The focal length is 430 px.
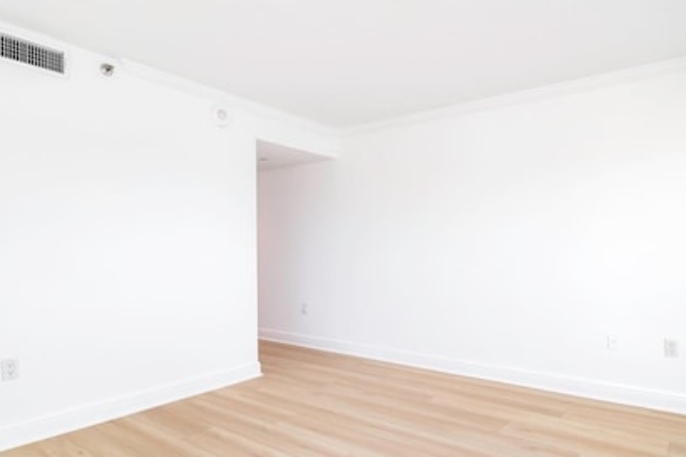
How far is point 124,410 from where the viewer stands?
3041 millimetres

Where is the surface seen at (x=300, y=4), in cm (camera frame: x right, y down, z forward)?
(-20, -116, 236)

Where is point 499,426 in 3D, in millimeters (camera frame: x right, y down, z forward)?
(1007, 1260, 2604)

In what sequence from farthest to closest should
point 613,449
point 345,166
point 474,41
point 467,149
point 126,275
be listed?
point 345,166 > point 467,149 > point 126,275 > point 474,41 > point 613,449

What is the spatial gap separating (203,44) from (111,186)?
1125 mm

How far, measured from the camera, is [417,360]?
160 inches

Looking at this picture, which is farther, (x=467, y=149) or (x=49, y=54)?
(x=467, y=149)

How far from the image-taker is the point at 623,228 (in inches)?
116

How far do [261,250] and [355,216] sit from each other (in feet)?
5.03

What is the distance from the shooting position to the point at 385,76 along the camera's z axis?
3.28 metres

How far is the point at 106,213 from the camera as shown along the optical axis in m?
3.08

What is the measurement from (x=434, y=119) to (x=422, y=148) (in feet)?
0.93

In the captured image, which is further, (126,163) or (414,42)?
(126,163)

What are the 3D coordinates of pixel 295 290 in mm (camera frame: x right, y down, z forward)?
(-528, 746, 5205)

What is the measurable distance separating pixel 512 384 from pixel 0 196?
12.1ft

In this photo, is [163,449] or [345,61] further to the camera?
[345,61]

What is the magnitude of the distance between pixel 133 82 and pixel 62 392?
2.08m

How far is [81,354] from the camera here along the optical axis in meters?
2.91

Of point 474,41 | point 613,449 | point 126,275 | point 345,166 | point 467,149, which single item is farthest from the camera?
point 345,166

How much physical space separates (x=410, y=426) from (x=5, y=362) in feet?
7.76

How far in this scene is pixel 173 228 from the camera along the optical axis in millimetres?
3435

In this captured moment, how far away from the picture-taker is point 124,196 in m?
3.18

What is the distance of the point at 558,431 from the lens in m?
2.48
